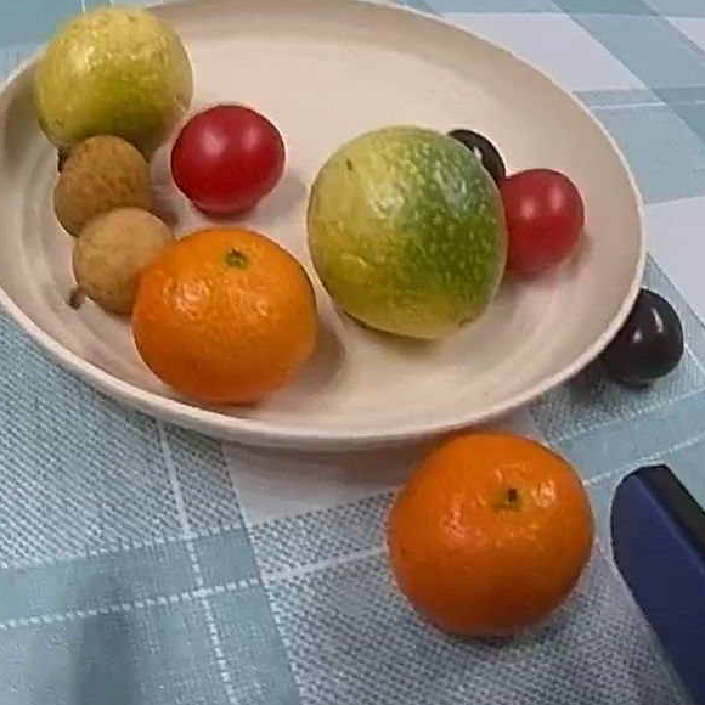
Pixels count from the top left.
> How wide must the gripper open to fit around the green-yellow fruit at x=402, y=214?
4.6 cm
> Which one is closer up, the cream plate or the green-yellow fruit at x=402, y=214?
the green-yellow fruit
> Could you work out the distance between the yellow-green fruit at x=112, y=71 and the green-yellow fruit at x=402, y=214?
9.2 cm
